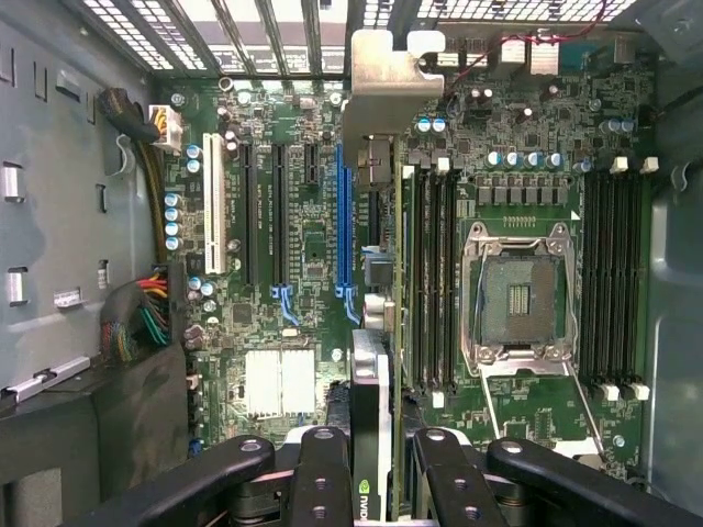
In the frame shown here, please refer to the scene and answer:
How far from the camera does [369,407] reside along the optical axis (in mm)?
131

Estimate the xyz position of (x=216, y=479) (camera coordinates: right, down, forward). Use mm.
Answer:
(-27, 42, 86)

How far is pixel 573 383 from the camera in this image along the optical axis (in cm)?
28.9

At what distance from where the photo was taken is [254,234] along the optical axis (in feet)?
0.912

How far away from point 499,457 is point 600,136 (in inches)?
10.43

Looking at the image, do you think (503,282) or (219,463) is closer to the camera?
(219,463)

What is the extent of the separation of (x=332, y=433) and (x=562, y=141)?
0.848 ft

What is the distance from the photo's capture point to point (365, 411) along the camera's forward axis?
0.429ft

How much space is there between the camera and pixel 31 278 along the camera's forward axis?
16.7 centimetres

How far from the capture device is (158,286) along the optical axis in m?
0.248

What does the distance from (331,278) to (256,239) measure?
0.054 metres

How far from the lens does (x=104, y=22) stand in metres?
0.202

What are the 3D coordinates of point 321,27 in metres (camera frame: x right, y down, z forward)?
(-0.015, -0.120, 0.213)

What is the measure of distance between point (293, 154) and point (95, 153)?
112 millimetres

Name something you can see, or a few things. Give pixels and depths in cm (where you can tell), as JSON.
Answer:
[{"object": "empty processor socket", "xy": [521, 292], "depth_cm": 28.7}, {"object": "gpu", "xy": [370, 380]}, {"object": "motherboard", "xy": [297, 236], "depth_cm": 28.0}]

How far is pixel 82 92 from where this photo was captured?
0.201 metres

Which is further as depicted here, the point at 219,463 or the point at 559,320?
the point at 559,320

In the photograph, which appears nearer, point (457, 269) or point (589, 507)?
point (589, 507)
